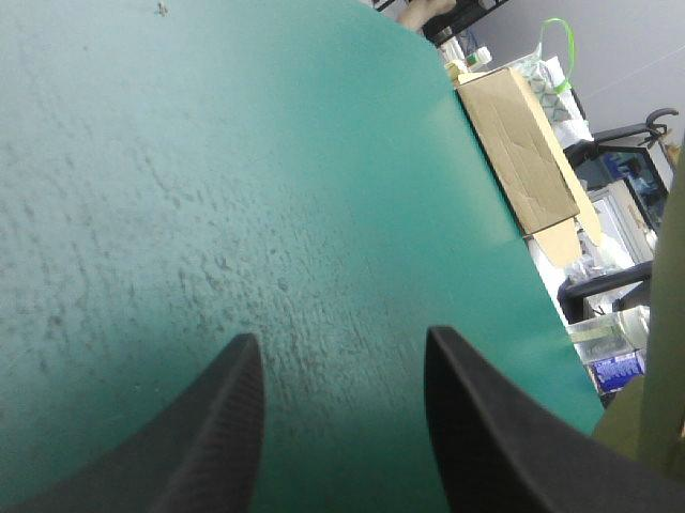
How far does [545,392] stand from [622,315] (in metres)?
0.293

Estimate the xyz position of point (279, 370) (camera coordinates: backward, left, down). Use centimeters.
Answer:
(-32.9, 3.6, 8.7)

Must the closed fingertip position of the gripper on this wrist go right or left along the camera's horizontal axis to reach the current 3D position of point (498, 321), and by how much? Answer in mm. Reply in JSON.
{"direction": "right", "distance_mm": 194}

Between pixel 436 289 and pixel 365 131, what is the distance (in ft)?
0.610

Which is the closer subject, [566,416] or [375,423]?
[375,423]

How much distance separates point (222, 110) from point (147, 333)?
18.6 centimetres

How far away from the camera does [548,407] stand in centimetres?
65.9

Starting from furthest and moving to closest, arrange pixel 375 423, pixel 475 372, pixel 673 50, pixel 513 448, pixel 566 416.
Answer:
pixel 673 50
pixel 566 416
pixel 375 423
pixel 475 372
pixel 513 448

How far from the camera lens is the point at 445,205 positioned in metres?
0.676

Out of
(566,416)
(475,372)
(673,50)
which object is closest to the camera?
(475,372)

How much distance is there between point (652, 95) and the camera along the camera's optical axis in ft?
10.819

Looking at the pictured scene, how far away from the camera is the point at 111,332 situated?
0.254 metres

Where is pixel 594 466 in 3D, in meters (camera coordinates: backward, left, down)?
(-0.066, -0.032, 0.029)

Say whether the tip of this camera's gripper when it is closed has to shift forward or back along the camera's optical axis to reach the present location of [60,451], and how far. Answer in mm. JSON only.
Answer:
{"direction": "forward", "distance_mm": 97}

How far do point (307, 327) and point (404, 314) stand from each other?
0.137 metres

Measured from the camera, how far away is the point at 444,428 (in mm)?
102

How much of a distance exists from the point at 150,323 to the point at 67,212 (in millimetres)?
68

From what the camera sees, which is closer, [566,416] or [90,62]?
[90,62]

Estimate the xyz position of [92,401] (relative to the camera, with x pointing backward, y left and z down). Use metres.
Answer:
(-0.234, 0.108, 0.075)

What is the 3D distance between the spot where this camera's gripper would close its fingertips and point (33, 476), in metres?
0.160

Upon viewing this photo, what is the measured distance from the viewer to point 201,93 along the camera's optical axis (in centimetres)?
37.8

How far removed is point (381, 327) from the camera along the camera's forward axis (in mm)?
439

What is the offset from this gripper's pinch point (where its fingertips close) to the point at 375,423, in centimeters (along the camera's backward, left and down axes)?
(-25.9, -2.5, 10.7)

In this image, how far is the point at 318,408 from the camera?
0.341 meters

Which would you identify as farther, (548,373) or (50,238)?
(548,373)

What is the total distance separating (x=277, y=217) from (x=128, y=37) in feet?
0.501

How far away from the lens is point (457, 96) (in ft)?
3.129
